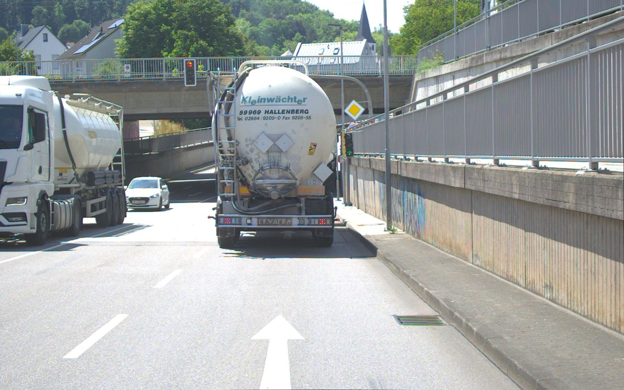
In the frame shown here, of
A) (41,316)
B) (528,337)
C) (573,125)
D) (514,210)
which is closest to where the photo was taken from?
(528,337)

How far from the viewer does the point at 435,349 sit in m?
9.88

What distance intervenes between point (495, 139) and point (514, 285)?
2.85 metres

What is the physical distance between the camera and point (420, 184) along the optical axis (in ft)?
82.7

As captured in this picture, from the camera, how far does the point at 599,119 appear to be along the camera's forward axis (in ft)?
33.8

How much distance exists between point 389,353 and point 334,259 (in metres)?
11.0

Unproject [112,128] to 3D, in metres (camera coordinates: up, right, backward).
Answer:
(1.83, -5.85, -32.95)

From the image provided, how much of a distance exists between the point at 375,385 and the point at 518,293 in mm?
5031

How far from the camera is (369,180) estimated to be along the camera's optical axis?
4529 cm

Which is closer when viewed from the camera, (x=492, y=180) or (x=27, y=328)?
(x=27, y=328)

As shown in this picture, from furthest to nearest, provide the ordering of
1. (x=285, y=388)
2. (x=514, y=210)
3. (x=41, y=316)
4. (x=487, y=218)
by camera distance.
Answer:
(x=487, y=218), (x=514, y=210), (x=41, y=316), (x=285, y=388)

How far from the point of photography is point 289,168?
21496 mm

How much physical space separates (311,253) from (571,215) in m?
11.7

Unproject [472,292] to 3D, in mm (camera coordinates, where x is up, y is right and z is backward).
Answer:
(-1206, 1936, -13275)

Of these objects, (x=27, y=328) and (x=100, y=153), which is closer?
(x=27, y=328)

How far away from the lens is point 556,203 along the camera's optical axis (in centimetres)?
1129

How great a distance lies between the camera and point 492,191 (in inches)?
591

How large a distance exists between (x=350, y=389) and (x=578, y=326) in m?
2.97

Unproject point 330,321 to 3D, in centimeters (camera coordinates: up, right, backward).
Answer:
(-137, 21, -1178)

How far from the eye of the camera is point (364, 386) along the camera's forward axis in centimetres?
820

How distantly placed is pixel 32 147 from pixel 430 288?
12731 mm

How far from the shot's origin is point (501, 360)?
9.15 meters

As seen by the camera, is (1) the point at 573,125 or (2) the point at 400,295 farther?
(2) the point at 400,295
